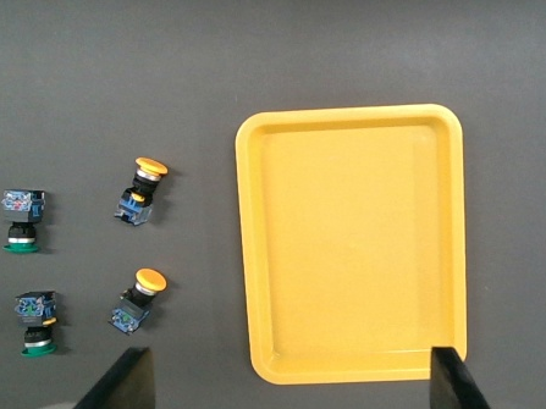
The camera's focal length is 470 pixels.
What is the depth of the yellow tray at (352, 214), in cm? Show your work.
True span: about 33.0 cm
Opposite edges: (347, 109), (360, 380)
Span in the image = sqrt((360 - 347)^2 + (380 - 109)^2) = 271 px
Distance = focal length * true span / span in the image = 470 * 33.0 / 271 = 57.2 cm
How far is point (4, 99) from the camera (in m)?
0.599
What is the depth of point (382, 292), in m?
0.599
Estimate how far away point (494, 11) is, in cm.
56.3
